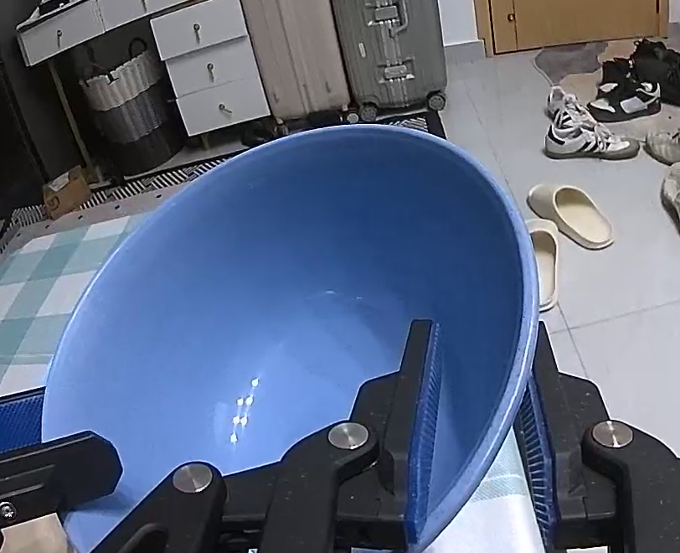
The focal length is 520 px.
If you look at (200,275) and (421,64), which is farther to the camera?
(421,64)

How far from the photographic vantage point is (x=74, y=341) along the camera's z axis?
0.571ft

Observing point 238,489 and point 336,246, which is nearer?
point 238,489

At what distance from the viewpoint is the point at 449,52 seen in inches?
93.13

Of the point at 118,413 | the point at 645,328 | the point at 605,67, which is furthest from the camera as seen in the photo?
the point at 605,67

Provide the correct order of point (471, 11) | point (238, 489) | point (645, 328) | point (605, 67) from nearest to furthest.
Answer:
1. point (238, 489)
2. point (645, 328)
3. point (605, 67)
4. point (471, 11)

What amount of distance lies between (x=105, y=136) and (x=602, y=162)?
2.128 m

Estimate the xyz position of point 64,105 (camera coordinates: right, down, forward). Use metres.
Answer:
(-1.404, -0.744, 2.150)

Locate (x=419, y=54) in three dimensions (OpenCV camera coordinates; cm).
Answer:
(28.7, -86.5, 185.0)

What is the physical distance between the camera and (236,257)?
0.214 meters

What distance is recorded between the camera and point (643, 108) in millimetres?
1512

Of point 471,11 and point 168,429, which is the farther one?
point 471,11

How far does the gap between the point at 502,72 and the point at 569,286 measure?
1452 millimetres

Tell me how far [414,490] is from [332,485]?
1.4 centimetres

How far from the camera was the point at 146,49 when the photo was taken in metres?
2.043

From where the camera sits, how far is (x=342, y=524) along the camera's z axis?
0.073 meters

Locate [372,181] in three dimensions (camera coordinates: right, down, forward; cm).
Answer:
(1.2, -3.6, 19.4)

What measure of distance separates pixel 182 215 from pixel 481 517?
254 millimetres

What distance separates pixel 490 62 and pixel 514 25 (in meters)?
0.255

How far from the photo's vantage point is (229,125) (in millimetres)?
2125

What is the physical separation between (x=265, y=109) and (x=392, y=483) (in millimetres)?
2135

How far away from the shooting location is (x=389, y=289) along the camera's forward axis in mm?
200

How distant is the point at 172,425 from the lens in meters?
0.186
